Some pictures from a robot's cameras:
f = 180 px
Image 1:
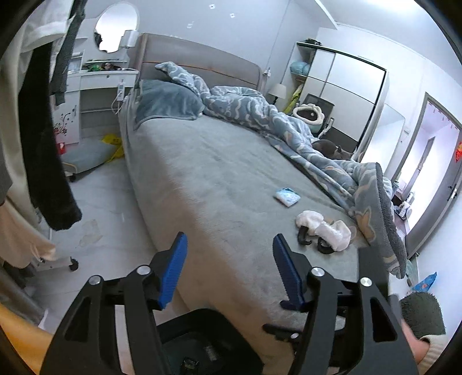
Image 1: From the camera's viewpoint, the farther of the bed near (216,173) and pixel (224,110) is pixel (224,110).
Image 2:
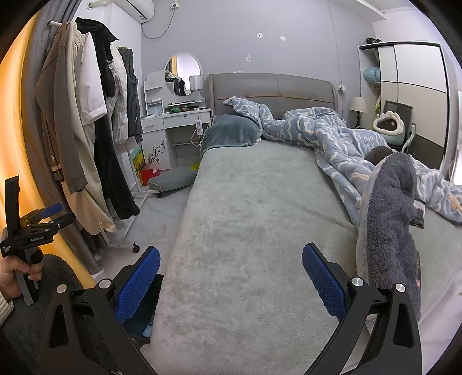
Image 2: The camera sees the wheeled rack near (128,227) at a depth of 107.2 cm.
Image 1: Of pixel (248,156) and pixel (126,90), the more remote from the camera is pixel (126,90).
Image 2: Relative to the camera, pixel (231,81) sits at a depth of 162.4 cm.
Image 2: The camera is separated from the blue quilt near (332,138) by 70.2 cm.
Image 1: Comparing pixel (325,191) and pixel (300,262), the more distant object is pixel (325,191).
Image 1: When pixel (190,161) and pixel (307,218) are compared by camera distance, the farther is pixel (190,161).
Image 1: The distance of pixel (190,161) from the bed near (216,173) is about 9.6 cm.
